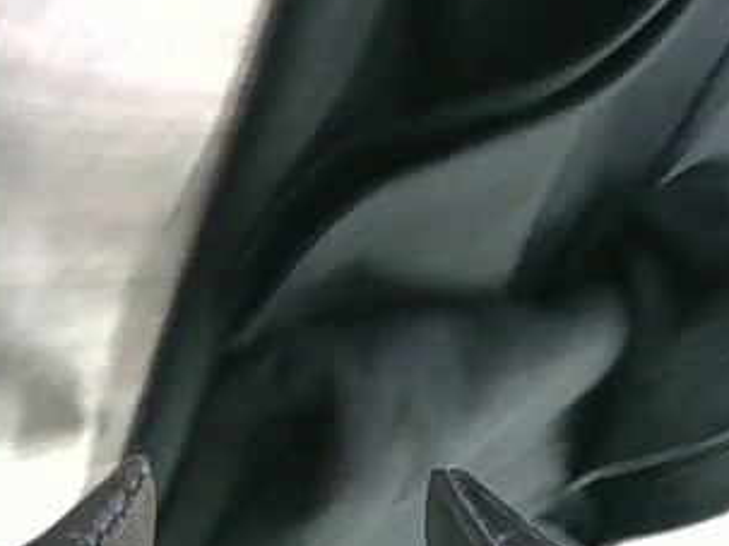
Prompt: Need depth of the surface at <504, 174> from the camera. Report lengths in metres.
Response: 0.162 m.

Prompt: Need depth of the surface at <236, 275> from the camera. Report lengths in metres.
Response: 0.152 m.

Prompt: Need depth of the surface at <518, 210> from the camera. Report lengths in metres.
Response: 0.176 m.

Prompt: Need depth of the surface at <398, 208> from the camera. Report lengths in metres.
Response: 0.152 m.

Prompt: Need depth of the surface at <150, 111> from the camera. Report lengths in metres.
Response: 0.126 m.

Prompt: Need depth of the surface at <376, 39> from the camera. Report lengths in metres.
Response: 0.149 m.

